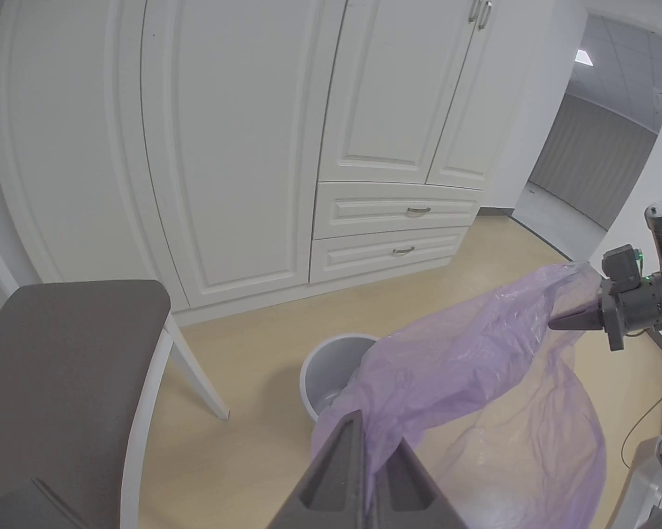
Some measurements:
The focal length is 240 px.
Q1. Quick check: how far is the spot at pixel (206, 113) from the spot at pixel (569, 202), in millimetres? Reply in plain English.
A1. The 3D distance between the spot at pixel (206, 113) and the spot at pixel (569, 202) comes to 7116 millimetres.

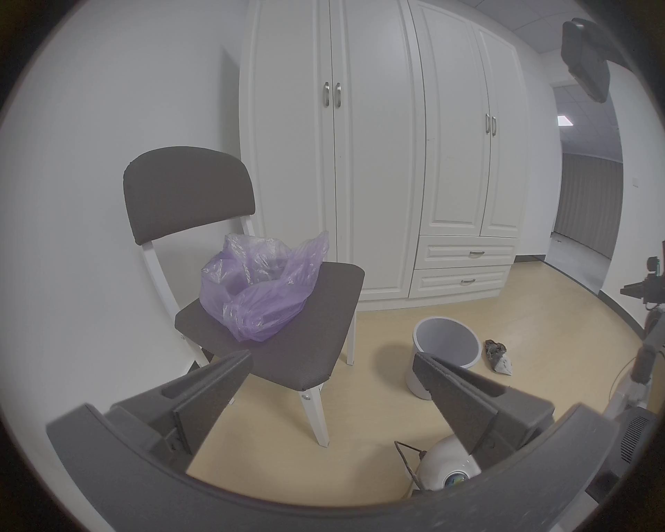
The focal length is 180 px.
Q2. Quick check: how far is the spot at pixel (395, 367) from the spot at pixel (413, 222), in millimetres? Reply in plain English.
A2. The 3D distance between the spot at pixel (395, 367) and the spot at pixel (413, 222) comes to 645 millimetres.

